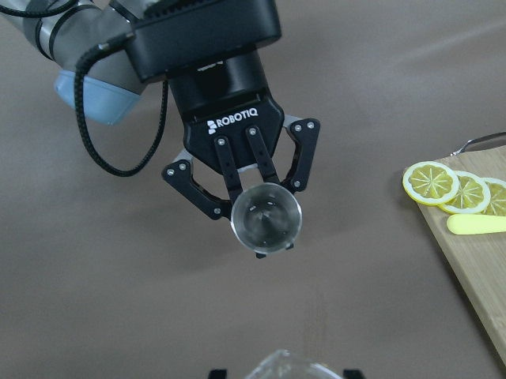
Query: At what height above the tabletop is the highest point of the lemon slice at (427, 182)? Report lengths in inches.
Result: It reaches 1.1 in.
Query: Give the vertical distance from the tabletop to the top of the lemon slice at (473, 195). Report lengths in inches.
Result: It reaches 1.1 in.
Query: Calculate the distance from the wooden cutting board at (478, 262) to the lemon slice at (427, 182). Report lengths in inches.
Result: About 3.9 in, straight-line.
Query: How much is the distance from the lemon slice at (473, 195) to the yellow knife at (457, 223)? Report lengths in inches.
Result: My estimate is 1.7 in.
